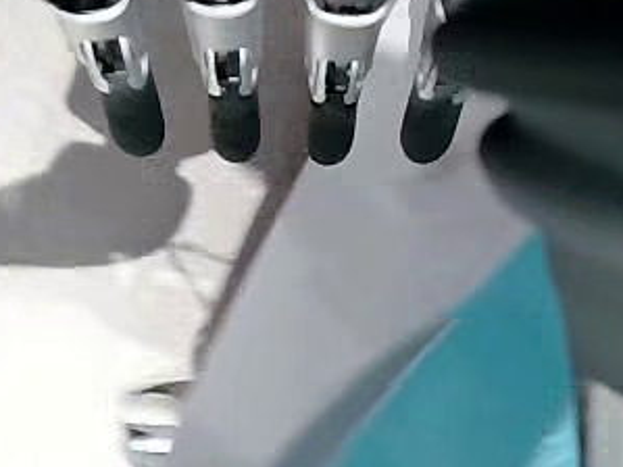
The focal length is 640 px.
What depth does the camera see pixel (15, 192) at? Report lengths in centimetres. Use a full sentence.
Relative to the camera, pixel (15, 192) sits at a depth of 66.3 cm.

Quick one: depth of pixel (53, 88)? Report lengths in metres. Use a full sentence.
Pixel (53, 88) is at a depth of 0.649 m.

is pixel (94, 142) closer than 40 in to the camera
yes

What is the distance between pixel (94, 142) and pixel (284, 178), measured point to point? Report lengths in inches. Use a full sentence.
A string stretched from pixel (94, 142) to pixel (284, 178) would measure 8.8 in.

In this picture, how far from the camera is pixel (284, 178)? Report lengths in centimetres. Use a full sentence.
The depth of pixel (284, 178) is 78.6 cm.

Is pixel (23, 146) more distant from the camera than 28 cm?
yes

